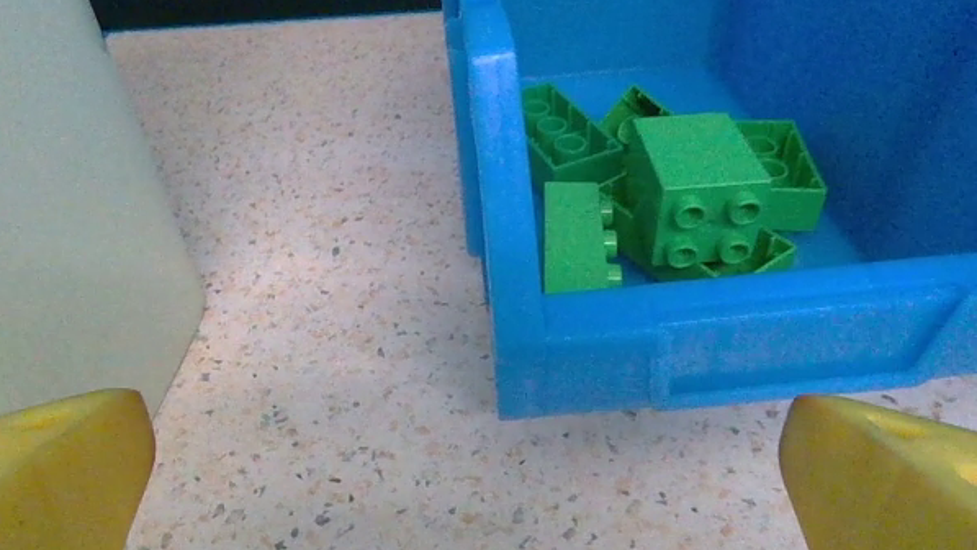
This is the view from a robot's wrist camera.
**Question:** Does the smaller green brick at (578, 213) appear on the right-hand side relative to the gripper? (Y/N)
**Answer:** Y

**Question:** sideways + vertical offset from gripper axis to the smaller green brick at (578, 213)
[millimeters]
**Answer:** Right: 38 mm, down: 29 mm.

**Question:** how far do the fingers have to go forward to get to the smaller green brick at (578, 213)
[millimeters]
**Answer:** 120 mm.

